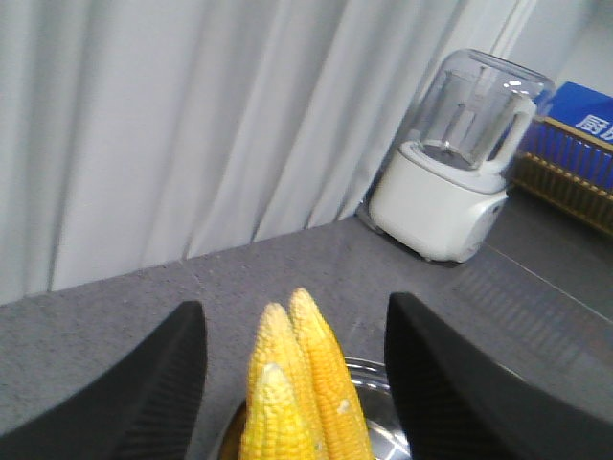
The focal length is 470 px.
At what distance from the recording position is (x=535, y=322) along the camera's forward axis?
0.818 m

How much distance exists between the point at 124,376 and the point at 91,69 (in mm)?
412

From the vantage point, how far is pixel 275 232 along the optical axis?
788 millimetres

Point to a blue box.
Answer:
[575, 120]

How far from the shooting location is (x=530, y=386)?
7.8 centimetres

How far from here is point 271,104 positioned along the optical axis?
613 millimetres

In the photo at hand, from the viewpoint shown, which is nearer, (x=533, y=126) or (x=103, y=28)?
(x=103, y=28)

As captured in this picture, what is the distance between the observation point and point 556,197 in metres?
1.333

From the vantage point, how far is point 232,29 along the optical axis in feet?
1.702

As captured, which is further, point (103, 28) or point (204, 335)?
point (103, 28)

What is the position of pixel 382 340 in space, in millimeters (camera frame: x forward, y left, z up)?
(659, -122, -181)

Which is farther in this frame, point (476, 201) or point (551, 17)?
point (551, 17)

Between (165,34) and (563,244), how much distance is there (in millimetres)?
1105

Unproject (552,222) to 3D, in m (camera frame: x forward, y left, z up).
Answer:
(1.302, -0.703, -0.033)

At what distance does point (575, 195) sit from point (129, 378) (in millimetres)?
1409

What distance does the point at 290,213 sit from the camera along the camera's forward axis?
0.791 metres

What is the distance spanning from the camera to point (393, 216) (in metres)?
0.878

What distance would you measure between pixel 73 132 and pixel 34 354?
22.1 centimetres

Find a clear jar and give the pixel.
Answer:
(460,163)
